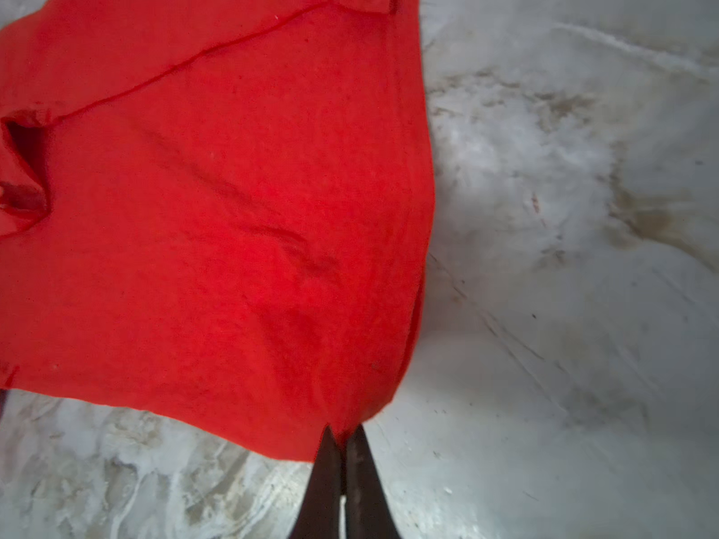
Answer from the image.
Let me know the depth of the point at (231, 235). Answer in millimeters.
Approximately 188 millimeters.
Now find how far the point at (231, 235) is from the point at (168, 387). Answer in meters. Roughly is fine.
About 0.10 meters, straight-line.
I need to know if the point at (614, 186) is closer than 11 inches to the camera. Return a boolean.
True
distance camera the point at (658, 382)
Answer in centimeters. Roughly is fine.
I'd estimate 12 centimeters.
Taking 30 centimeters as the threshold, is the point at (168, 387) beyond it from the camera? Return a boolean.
False
